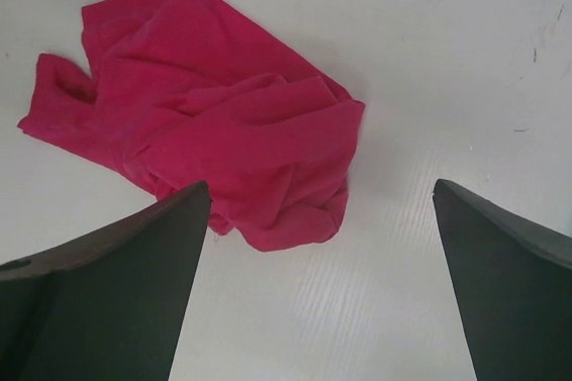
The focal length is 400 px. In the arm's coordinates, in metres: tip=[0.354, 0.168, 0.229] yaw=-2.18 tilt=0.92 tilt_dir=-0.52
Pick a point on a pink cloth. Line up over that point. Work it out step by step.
Pink cloth: pixel (194, 97)
Where the gripper would land: (353, 169)
Error right in the picture ≈ -0.124 m
Error up in the picture ≈ 0.060 m
Picture right, in the arm's axes = (cos(yaw), sin(yaw)) = (cos(-2.18), sin(-2.18)) = (-0.572, -0.820)
Picture up, in the arm's axes = (-sin(yaw), cos(yaw)) = (0.820, -0.572)
Move = error right × picture right + error up × picture up = -0.124 × (-0.572, -0.820) + 0.060 × (0.820, -0.572) = (0.120, 0.067) m
Goal = tip + move = (0.354, 0.168) + (0.120, 0.067) = (0.474, 0.235) m
Distance to move = √(0.120² + 0.067²) = 0.137 m
Already lined up (within 0.02 m)? 0.137 ≥ 0.02, so no
